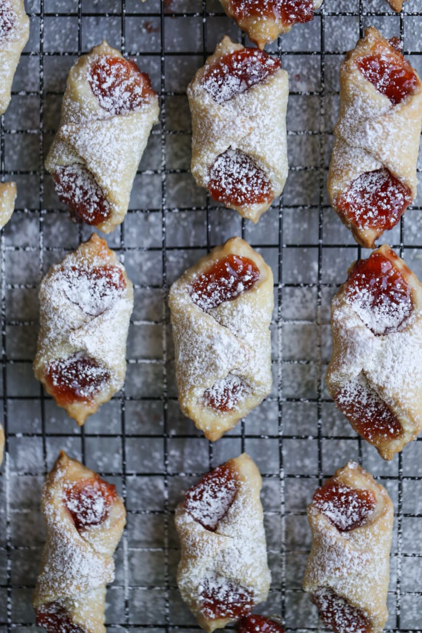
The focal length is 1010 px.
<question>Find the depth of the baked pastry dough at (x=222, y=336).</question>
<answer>Around 33.7cm</answer>
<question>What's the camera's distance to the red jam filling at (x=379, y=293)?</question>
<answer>Around 33.9cm</answer>
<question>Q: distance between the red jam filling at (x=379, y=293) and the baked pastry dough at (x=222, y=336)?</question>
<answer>Around 5.4cm</answer>
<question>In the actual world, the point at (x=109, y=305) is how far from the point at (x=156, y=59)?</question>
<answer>Around 9.0cm</answer>
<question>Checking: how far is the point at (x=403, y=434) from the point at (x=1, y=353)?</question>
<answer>Around 14.5cm</answer>
